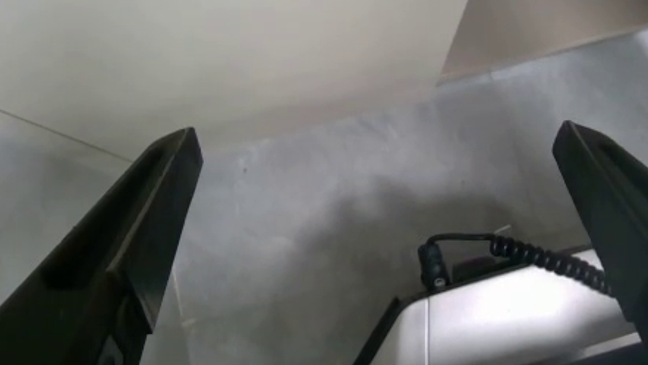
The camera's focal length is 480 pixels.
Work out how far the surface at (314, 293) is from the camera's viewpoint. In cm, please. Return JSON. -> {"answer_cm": 72.3}
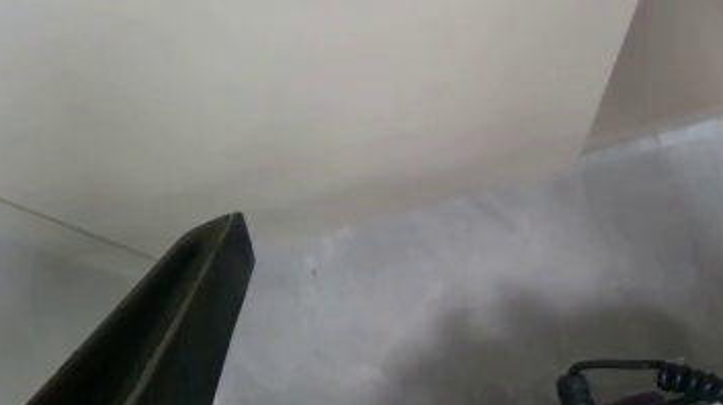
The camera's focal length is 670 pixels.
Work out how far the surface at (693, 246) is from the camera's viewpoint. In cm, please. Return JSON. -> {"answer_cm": 68.6}
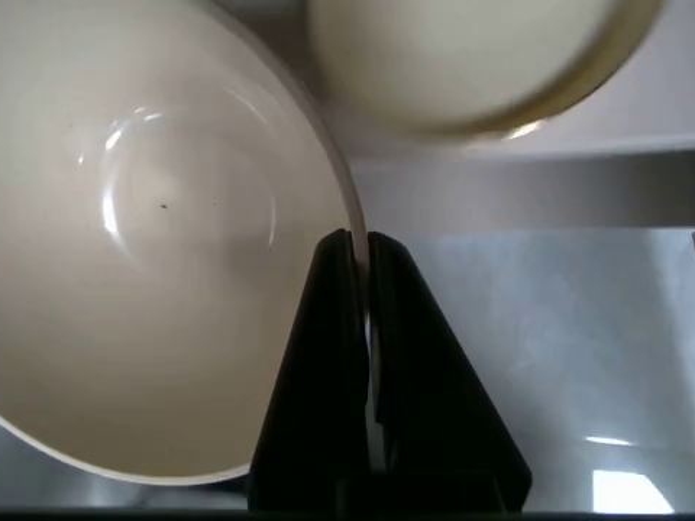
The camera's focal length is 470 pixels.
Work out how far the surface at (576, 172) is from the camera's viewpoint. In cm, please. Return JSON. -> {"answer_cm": 47.6}
